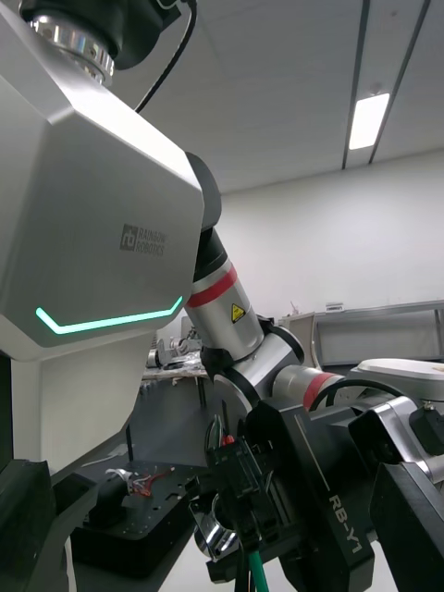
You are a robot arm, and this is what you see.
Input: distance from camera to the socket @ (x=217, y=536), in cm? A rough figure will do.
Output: It's 20 centimetres away.
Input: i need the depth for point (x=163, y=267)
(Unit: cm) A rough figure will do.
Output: About 28 centimetres from the camera.
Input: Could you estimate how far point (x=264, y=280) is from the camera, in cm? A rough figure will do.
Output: Point (x=264, y=280) sits about 533 centimetres away.
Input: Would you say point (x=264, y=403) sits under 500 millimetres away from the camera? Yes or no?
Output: Yes
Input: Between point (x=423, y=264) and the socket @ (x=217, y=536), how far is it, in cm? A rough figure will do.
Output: Straight line: 507 centimetres.
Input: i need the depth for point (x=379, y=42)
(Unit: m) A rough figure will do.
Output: I'd say 2.61 metres.
